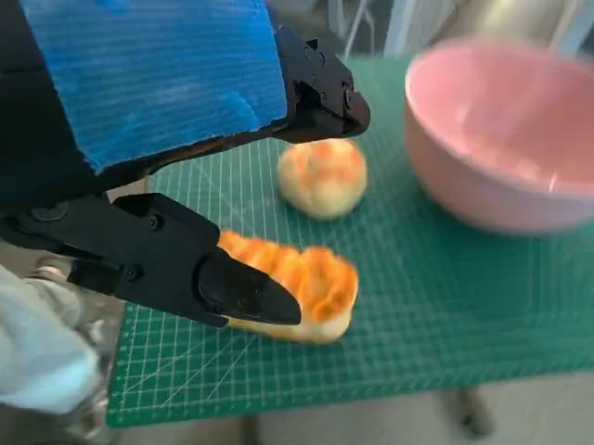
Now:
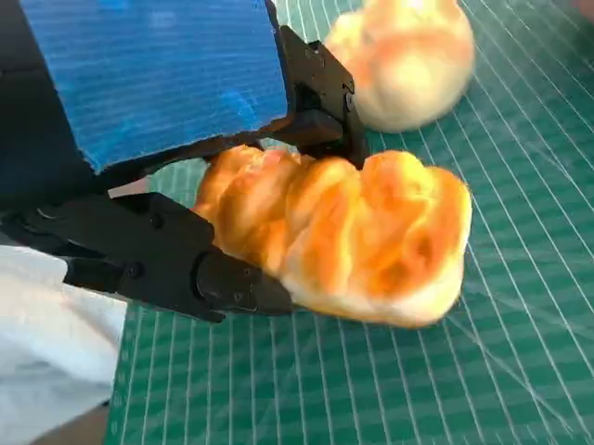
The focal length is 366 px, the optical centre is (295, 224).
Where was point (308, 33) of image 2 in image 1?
hidden
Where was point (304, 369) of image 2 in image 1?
[250, 363]
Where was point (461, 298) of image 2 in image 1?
[343, 326]
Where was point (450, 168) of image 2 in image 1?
[345, 249]
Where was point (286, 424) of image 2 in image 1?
[237, 395]
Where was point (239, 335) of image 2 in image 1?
[206, 340]
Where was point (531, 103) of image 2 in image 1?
[392, 217]
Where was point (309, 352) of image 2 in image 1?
[253, 355]
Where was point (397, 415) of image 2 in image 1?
[303, 389]
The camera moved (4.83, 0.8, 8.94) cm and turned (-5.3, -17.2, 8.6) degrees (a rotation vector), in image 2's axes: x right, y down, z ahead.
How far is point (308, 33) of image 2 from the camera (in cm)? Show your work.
In image 1: hidden, so can't triangulate
Estimated depth ≈ 26.3 cm
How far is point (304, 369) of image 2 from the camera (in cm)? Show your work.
In image 1: (250, 363)
Lens distortion: small
With the camera's turn undone = (250, 363) rotated by (5.3, 17.2, -8.6) degrees = (379, 324)
Disparity in x = 379 - 304 = 75 px
Pixels from centre = 379 - 295 = 84 px
Depth = (focal length × move right - pixels from centre × move ahead) / disparity = (366 × 4.83 - 84 × 8.94) / 75 = (1767.78 - 750.96) / 75 = 1016.82 / 75 = 13.6 cm
